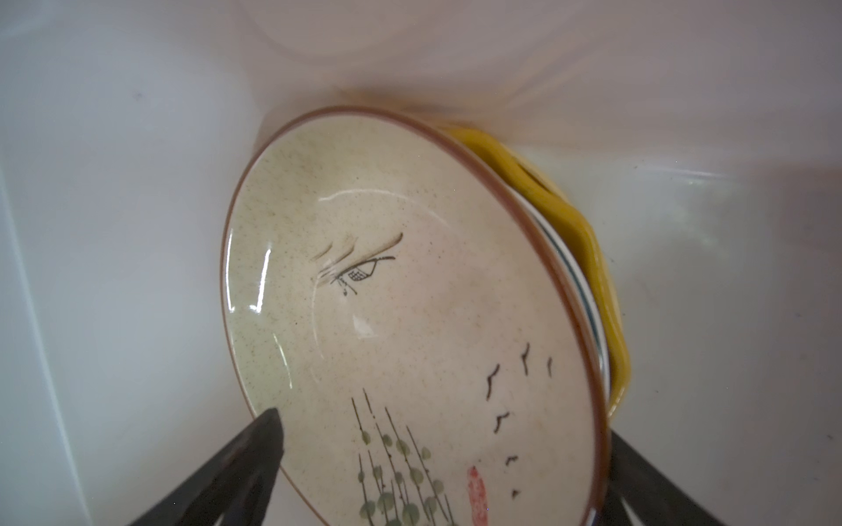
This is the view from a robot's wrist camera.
Prompt: Depth estimate for the cream plate at pixel (410, 328), please.
Response: 12.3 centimetres.

Prompt: What's the lateral misalignment of the cream plate at pixel (410, 328) relative to the jaws?
Response: 0.4 centimetres left.

Prompt: wrist cam: the cream plate at pixel (410, 328) above or below the jaws' center line, how far
Response: 0.7 centimetres up.

